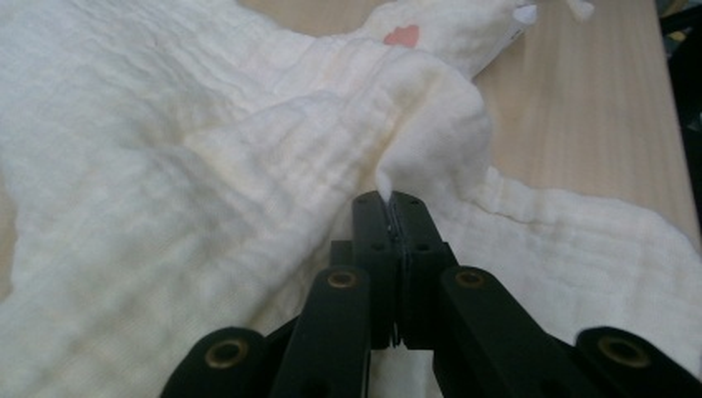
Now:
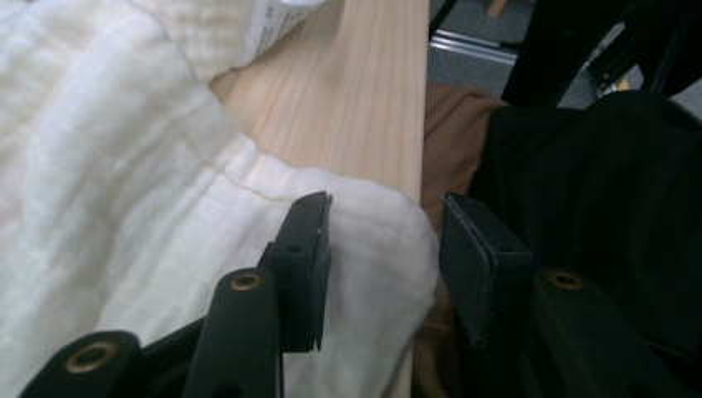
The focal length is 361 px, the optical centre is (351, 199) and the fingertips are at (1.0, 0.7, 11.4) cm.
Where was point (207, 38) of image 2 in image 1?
[468, 66]
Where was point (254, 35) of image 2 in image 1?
[491, 56]
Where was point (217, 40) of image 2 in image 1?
[472, 66]
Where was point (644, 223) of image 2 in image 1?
out of view
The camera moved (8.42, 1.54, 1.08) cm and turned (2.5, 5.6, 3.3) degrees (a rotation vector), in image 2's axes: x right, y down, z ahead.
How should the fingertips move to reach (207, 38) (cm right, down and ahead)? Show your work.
Same point in image 1: (468, 66)
Lens distortion: small
Corrected for the turn = (468, 66) rotated by (-2.5, -5.6, -3.3) degrees = (422, 81)
Parallax in x = 422 - 207 = 215 px
Pixels from centre = 422 - 351 = 71 px
Depth = (focal length × move right - pixels from centre × move ahead) / parallax = (361 × 8.42 - 71 × 1.08) / 215 = (3039.62 - 76.68) / 215 = 2962.94 / 215 = 13.8 cm
Right of the camera = (x - centre x) × depth / focal length = (207 - 351) × 13.8 / 361 = -5.5 cm
Down from the camera = (y - centre y) × depth / focal length = (38 - 199) × 13.8 / 361 = -6.2 cm
From the fingertips = (right, down, depth) - fingertips = (-5.5, -6.2, 13.8) - (1.0, 0.7, 11.4) = (-6.5, -6.9, 2.4) cm
Is that point where the fingertips would close? no
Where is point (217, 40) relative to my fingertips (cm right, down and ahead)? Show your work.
Same point in image 1: (472, 66)
Lens distortion: small
Corrected for the turn = (472, 66) rotated by (-2.5, -5.6, -3.3) degrees = (425, 81)
Parallax in x = 425 - 217 = 208 px
Pixels from centre = 425 - 351 = 74 px
Depth = (focal length × move right - pixels from centre × move ahead) / parallax = (361 × 8.42 - 74 × 1.08) / 208 = (3039.62 - 79.92) / 208 = 2959.7 / 208 = 14.2 cm
Right of the camera = (x - centre x) × depth / focal length = (217 - 351) × 14.2 / 361 = -5.3 cm
Down from the camera = (y - centre y) × depth / focal length = (40 - 199) × 14.2 / 361 = -6.3 cm
From the fingertips = (right, down, depth) - fingertips = (-5.3, -6.3, 14.2) - (1.0, 0.7, 11.4) = (-6.3, -7.0, 2.8) cm
Is that point where the fingertips would close? no
